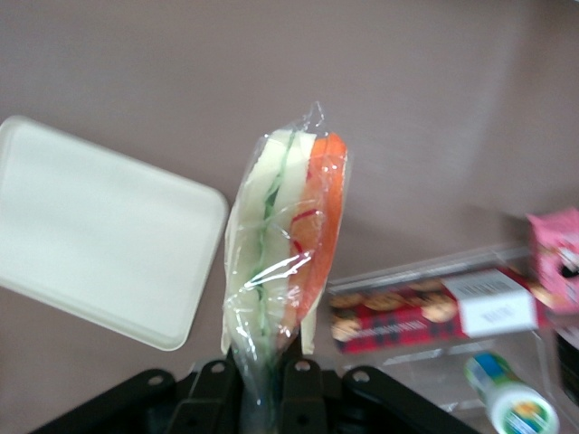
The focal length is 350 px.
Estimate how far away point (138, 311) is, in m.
0.55
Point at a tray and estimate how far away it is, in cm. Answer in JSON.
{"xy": [100, 245], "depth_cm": 54.4}
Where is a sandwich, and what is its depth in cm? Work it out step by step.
Location: (285, 245)
Opposite edges: (225, 256), (327, 279)
Size in pixels = √((327 - 225)² + (279 - 256)²) = 105 px
Physical size ≈ 4.4 cm
Distance = focal length · physical size / size in pixels = 350 · 4.4 / 105 = 14.7 cm
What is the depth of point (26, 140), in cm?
54.1
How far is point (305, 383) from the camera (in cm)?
9.9
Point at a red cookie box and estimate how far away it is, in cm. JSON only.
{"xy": [421, 308], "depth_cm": 39.2}
